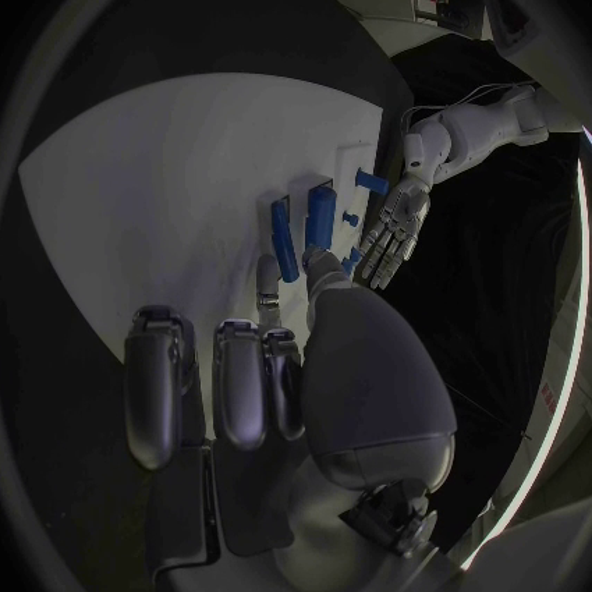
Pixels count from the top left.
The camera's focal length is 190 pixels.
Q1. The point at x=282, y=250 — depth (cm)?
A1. 13.5

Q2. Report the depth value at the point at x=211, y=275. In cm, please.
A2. 11.5

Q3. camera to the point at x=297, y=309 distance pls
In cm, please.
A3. 23.5

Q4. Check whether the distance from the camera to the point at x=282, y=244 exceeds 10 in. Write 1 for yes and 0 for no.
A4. 0

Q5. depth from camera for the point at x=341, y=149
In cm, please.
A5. 18.5

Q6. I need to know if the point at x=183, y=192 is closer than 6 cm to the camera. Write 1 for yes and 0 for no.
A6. 0

